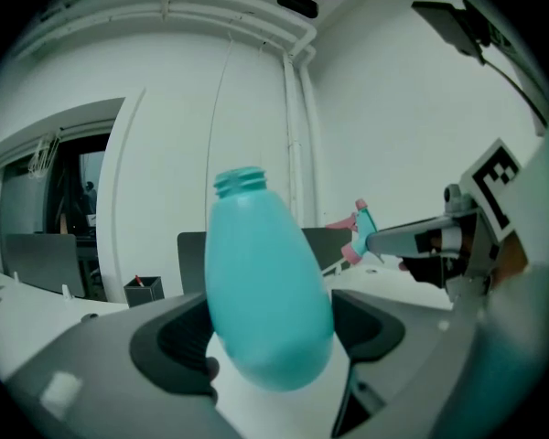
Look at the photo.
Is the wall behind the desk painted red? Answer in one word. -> White
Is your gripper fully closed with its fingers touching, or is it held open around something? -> Held open around something
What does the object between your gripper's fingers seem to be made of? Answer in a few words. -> It seems to be plastic
Tell me how far it is between the spot at pixel x=199, y=329 and the bottle at pixel x=262, y=283. Use cm. -> 4.5
